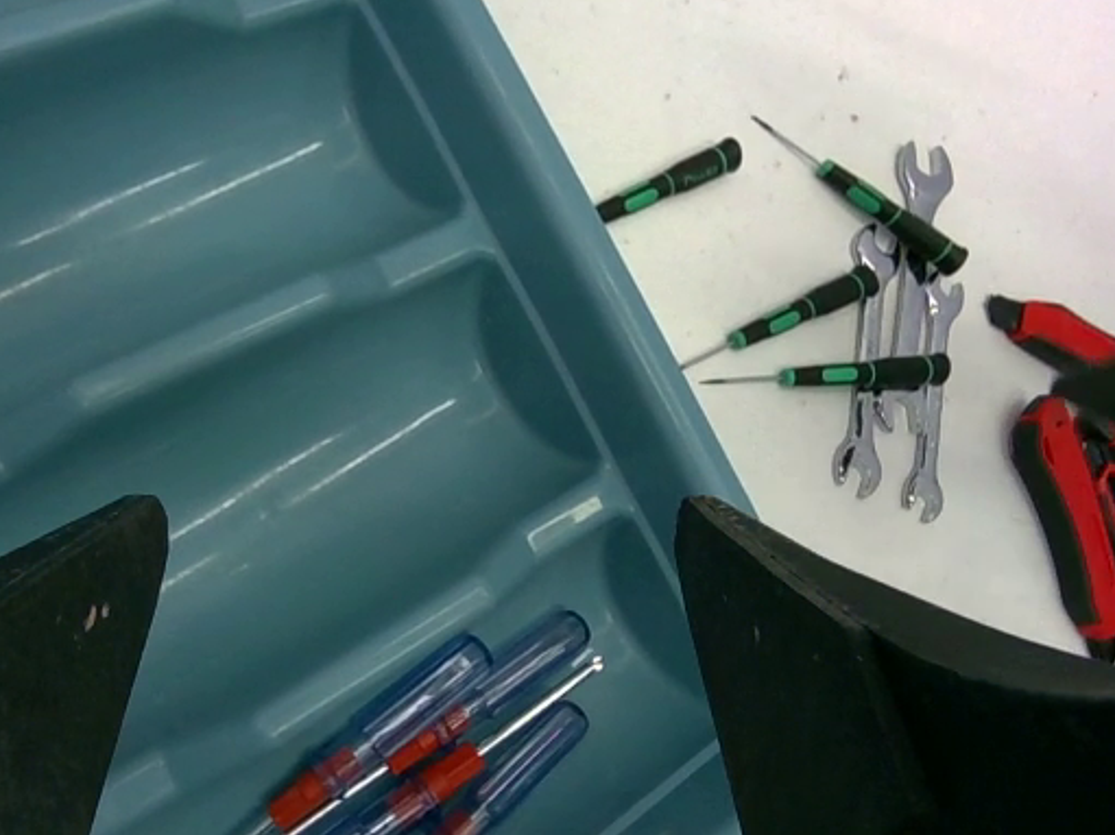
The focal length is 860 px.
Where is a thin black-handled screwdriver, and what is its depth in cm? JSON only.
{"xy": [913, 232], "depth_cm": 48.1}
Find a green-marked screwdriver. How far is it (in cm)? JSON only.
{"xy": [893, 373], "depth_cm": 45.7}
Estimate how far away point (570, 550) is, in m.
0.370
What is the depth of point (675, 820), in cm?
32.1
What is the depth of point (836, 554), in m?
0.448
